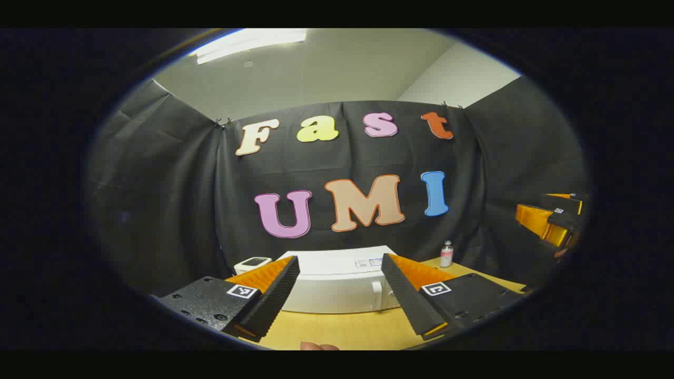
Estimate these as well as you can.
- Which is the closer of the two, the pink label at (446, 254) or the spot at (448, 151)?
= pink label at (446, 254)
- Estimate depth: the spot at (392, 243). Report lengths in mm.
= 724
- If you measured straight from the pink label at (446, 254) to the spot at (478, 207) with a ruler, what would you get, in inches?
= 14
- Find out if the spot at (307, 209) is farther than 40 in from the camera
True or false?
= false
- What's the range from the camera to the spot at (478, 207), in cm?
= 65
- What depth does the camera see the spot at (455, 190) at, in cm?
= 71
